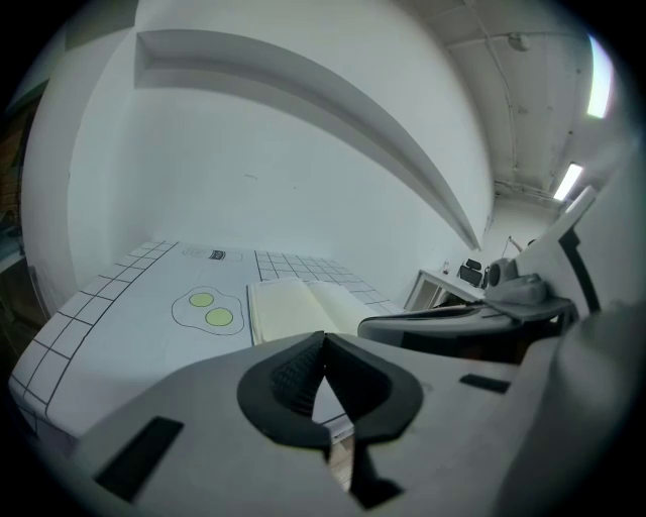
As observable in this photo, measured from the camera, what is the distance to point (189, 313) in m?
0.197

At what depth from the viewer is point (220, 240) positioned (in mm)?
515

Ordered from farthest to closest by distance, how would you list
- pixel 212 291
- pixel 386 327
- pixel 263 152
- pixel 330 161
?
pixel 330 161 > pixel 263 152 > pixel 212 291 > pixel 386 327

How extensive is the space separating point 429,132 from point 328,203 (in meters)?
0.770

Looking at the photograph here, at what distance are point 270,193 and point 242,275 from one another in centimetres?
34.1

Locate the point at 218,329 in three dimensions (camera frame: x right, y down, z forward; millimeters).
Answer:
(-162, 110, 195)

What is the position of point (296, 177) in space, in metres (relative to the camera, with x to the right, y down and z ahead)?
(-0.111, -0.329, 0.570)

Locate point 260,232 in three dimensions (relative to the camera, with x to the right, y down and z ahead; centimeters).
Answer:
(-25.3, -10.3, 58.4)

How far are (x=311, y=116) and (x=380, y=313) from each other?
76.9 centimetres

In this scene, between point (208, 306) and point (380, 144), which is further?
point (380, 144)

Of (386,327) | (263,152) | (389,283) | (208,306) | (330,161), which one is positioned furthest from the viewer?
(389,283)

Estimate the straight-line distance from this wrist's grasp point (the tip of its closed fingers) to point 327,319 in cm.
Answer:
19.8

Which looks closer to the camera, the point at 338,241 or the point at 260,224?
the point at 260,224

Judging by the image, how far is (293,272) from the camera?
500mm

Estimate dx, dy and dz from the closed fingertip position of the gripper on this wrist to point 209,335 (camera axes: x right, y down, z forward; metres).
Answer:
(-0.175, 0.060, 0.068)

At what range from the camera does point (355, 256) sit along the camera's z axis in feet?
2.892

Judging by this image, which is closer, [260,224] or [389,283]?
[260,224]

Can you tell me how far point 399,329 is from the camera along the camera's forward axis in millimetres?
87

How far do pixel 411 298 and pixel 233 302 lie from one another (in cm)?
167.5

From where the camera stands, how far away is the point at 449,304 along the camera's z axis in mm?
2622

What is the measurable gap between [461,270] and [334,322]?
11.472 ft

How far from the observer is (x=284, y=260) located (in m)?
0.588

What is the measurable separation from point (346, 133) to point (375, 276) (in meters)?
0.882

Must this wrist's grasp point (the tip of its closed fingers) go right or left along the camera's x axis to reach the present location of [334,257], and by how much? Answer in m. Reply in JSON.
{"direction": "right", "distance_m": 0.050}

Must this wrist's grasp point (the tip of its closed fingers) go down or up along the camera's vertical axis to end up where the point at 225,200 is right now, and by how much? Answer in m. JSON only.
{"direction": "up", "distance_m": 0.263}

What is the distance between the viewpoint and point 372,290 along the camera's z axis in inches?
20.87

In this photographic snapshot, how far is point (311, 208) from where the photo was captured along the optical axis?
2.131 feet
